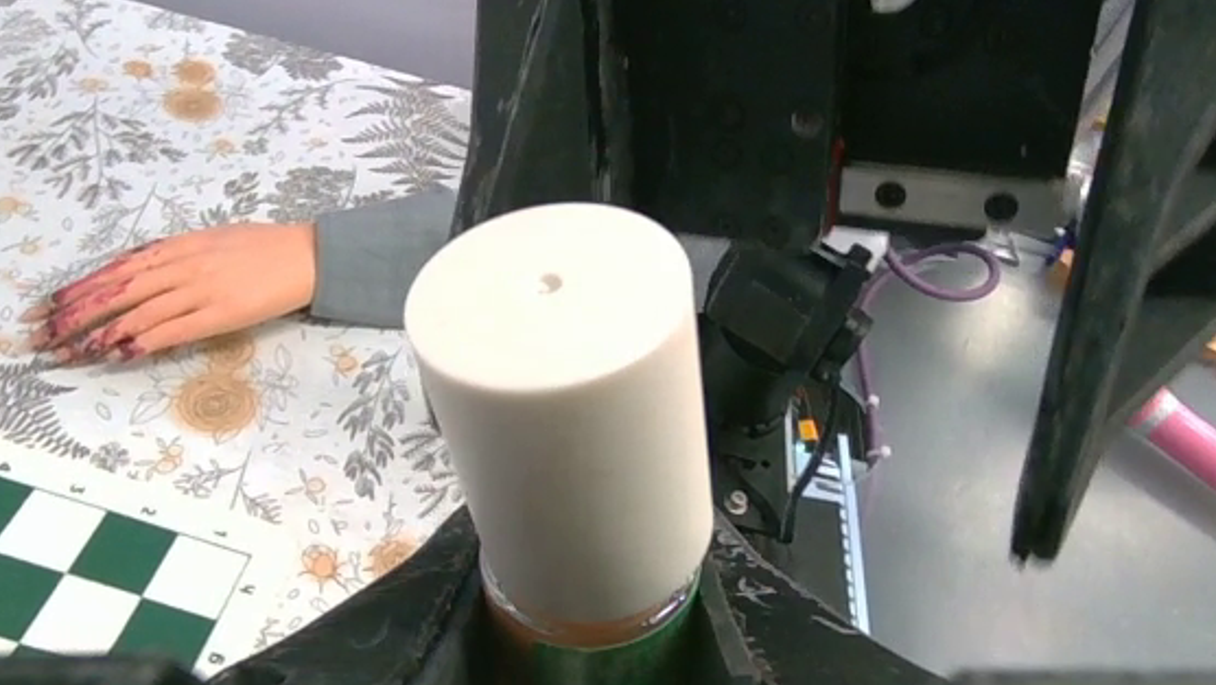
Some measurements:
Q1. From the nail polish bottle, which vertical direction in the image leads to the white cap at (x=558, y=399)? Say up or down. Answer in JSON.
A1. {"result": "up"}

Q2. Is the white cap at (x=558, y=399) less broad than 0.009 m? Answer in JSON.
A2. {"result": false}

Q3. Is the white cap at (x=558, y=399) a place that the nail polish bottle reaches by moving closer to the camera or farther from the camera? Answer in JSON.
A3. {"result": "closer"}

